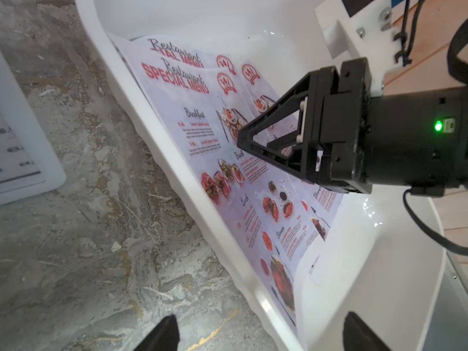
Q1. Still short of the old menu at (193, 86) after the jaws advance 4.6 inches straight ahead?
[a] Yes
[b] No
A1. a

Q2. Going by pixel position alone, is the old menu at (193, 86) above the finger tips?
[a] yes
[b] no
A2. a

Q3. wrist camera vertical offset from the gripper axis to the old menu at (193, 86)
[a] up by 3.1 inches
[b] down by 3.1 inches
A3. a

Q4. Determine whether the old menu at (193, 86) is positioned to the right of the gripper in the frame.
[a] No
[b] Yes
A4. a

